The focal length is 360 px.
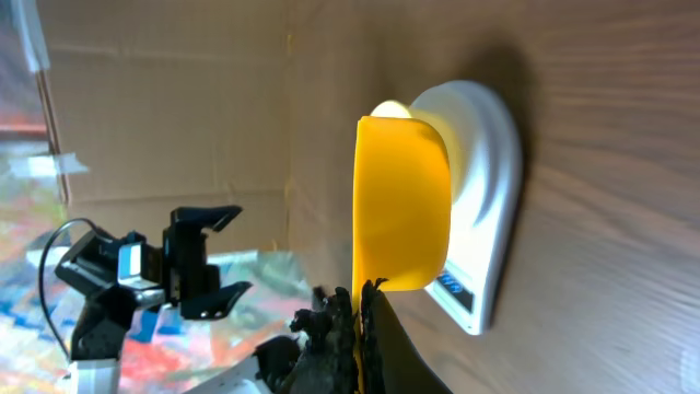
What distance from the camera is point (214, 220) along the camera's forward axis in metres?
0.456

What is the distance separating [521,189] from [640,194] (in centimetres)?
8.5

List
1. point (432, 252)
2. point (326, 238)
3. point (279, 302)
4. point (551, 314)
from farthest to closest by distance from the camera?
1. point (279, 302)
2. point (326, 238)
3. point (551, 314)
4. point (432, 252)

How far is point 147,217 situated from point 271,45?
605mm

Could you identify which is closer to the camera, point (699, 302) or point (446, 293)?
point (699, 302)

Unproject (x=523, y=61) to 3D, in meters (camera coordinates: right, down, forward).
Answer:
(0.137, -0.103, 0.274)

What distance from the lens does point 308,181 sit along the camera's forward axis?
89.6cm

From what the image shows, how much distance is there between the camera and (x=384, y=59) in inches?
19.12

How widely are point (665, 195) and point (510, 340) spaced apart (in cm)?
17.2

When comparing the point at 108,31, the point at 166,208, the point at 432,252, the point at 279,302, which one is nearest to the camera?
the point at 432,252

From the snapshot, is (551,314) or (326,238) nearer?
(551,314)

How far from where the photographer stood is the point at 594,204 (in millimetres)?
230

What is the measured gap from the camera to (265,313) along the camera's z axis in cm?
124.8

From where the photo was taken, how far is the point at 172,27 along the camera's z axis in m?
0.895

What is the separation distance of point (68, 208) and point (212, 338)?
0.601 meters

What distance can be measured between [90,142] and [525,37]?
3.376 ft

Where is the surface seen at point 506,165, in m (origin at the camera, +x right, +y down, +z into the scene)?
(0.122, -0.022, 0.270)

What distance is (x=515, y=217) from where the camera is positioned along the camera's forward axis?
0.956ft

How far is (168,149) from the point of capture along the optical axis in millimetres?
981

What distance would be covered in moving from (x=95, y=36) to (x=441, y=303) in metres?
0.984

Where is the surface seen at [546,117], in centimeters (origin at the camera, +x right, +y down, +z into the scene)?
(14.7, -5.7, 25.9)

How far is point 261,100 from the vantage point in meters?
1.025

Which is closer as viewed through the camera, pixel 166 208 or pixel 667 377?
pixel 667 377
